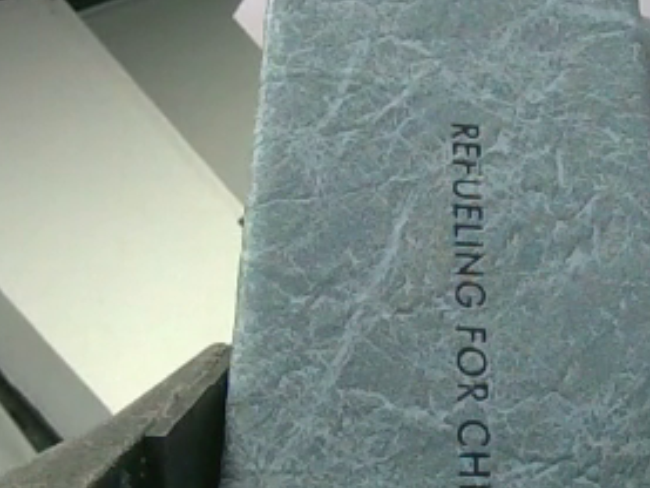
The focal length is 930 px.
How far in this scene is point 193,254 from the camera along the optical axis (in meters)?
4.261

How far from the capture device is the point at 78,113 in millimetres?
4469

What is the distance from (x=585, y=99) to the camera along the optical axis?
150 mm

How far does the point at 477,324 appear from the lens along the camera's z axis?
0.439 feet

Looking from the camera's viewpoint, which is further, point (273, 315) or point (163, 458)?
point (273, 315)

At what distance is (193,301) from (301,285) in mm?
4041

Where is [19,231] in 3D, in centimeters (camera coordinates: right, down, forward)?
(-125.3, -5.2, 406.4)

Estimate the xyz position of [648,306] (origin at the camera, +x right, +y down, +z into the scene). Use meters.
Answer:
(0.050, 0.010, 0.137)

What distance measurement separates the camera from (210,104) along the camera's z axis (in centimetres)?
482.2

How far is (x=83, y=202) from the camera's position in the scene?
13.854 ft

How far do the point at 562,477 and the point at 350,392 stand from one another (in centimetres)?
3.2

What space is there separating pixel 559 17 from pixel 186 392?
0.290 feet

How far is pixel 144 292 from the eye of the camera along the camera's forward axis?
13.371ft

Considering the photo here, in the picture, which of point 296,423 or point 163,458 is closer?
point 163,458

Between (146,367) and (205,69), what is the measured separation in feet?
5.843

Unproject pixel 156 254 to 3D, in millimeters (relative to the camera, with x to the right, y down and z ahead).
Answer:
(-725, 48, 4195)

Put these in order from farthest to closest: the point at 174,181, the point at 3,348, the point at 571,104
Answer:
the point at 174,181
the point at 3,348
the point at 571,104

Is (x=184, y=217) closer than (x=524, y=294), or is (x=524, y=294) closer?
(x=524, y=294)

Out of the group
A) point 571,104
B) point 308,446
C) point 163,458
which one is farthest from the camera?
point 571,104

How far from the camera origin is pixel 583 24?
0.155m

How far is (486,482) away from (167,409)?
0.146ft

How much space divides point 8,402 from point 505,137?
4.243 metres

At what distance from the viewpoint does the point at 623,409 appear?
13.1 cm
